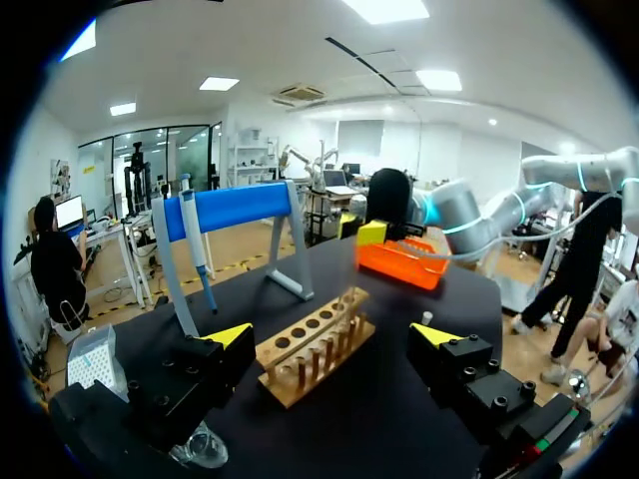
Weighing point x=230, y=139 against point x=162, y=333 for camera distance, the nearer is point x=162, y=333.
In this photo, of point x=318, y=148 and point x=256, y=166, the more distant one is point x=318, y=148.
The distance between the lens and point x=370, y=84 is 275cm.
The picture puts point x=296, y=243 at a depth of 47cm.
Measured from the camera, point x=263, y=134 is 433cm away.
